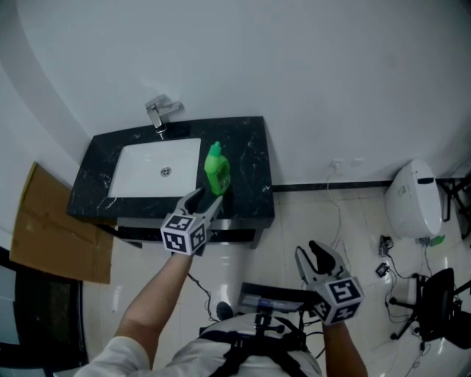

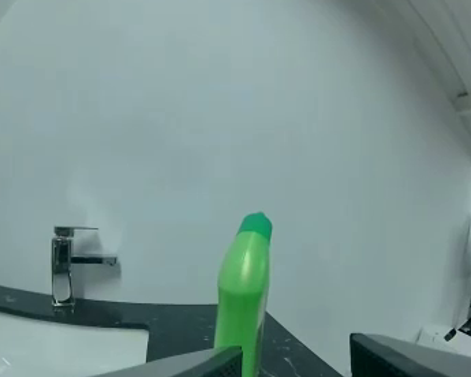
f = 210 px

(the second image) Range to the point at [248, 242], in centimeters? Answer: 16.7 centimetres
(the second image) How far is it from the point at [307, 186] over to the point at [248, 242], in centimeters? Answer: 54.9 centimetres
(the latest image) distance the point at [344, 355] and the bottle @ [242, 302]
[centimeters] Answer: 92.1 centimetres
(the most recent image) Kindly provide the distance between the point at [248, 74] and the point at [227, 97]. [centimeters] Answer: 11.8 centimetres
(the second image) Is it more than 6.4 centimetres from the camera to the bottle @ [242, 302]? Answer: yes
